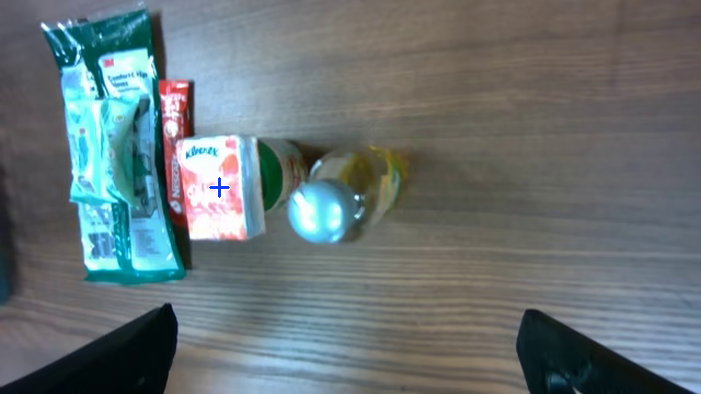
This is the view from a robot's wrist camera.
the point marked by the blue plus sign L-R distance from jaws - Left by 3 in.
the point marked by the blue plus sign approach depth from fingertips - 6 in.
